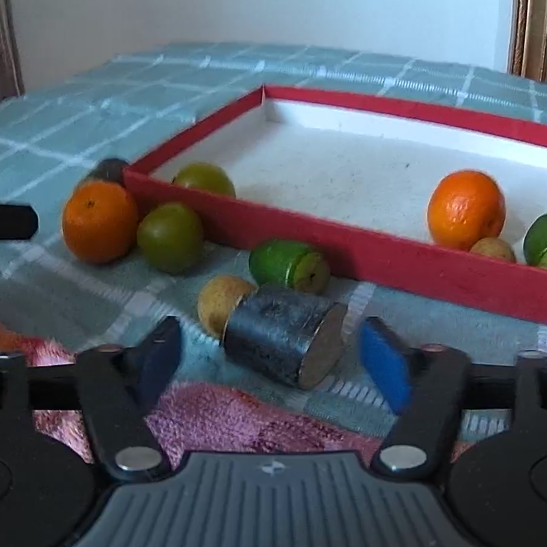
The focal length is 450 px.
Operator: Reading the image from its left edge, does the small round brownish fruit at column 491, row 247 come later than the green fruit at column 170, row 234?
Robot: yes
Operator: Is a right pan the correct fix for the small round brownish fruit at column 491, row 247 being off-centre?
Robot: yes
